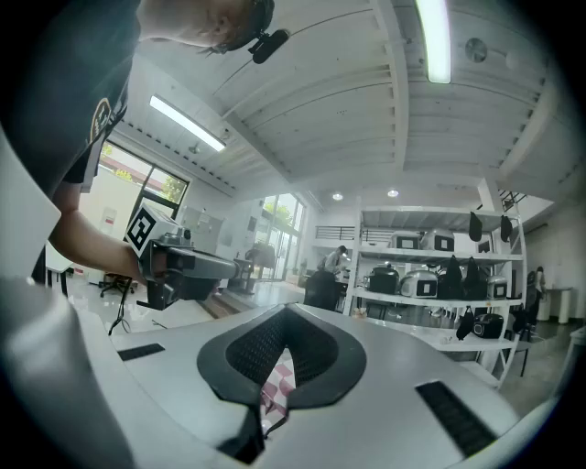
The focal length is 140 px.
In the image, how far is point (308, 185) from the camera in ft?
8.192

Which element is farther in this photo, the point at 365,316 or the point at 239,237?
the point at 239,237

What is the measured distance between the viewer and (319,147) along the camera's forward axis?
185.4cm

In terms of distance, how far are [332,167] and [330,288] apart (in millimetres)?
1958

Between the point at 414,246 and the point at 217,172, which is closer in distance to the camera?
the point at 414,246

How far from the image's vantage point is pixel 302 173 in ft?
8.422

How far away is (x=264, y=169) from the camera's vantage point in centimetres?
262.4

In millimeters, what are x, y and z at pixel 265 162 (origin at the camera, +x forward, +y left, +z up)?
(2152, 443, 1218)

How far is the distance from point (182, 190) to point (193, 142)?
1298 mm

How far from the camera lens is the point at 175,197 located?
2631mm

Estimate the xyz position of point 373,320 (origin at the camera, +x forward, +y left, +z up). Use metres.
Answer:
(1.372, -0.970, -1.024)

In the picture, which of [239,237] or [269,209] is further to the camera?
[269,209]

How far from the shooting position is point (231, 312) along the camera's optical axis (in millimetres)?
2186

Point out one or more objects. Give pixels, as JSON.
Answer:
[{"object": "cloth", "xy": [276, 386]}]

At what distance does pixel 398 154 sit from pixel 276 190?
7.602ft

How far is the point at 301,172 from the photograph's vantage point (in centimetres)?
254.2

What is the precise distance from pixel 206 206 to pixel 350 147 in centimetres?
330.1

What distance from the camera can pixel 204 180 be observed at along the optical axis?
9.456 ft
